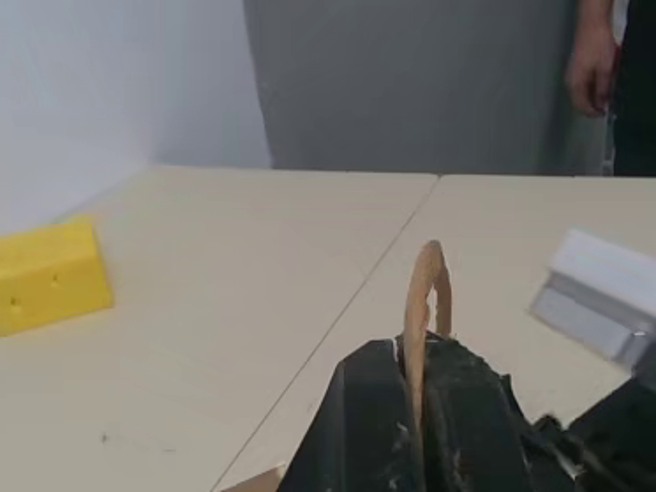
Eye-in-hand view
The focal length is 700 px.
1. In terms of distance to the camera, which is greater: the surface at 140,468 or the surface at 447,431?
The surface at 140,468
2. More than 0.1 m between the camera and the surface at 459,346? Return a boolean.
False
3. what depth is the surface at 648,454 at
Approximately 0.185 m
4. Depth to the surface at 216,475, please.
Approximately 0.382 m
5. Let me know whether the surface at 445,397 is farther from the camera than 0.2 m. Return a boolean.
False
